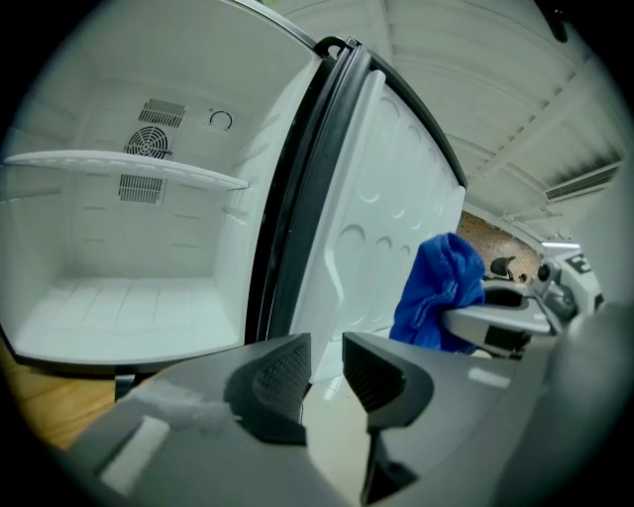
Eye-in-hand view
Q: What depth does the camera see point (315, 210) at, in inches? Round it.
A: 5
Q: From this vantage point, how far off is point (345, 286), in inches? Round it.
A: 8
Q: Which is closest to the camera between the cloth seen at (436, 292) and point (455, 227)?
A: cloth seen at (436, 292)
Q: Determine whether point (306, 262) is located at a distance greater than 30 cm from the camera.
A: no
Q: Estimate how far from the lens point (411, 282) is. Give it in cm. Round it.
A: 13
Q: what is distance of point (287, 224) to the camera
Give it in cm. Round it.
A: 13
